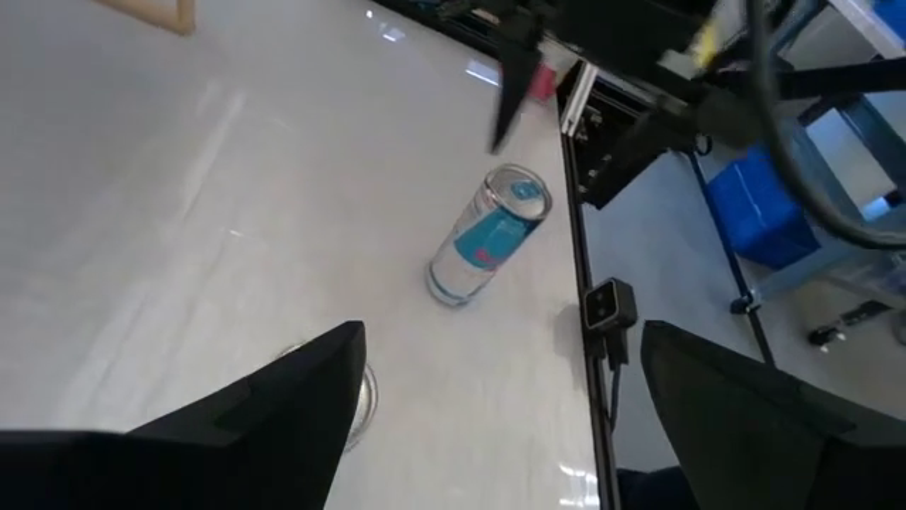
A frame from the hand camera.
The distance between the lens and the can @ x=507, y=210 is 319 mm.
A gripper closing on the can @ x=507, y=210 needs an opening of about 49 mm.
